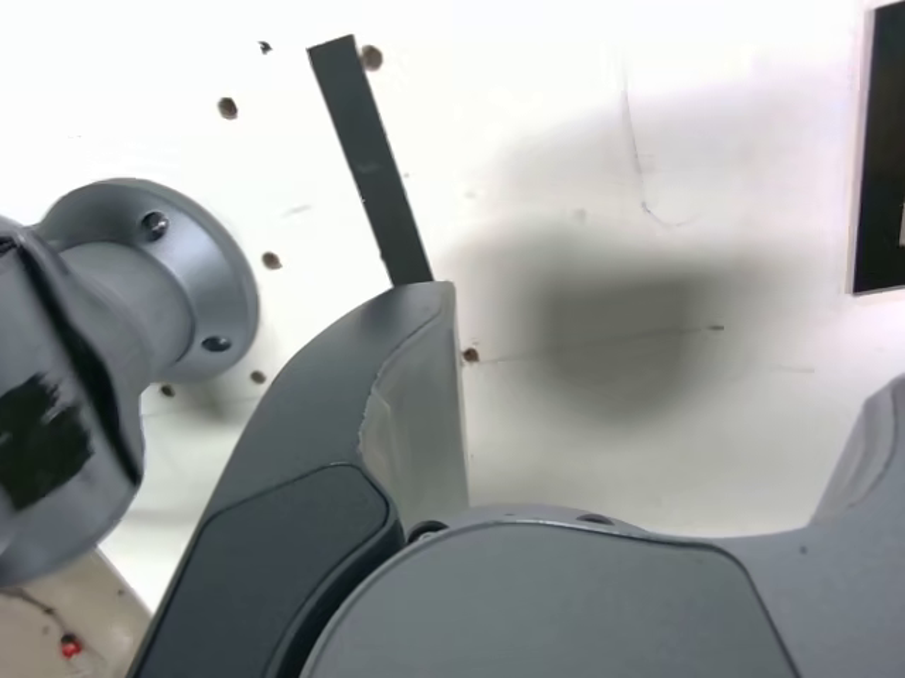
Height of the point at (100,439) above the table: 87mm
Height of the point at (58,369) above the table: 90mm
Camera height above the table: 226mm
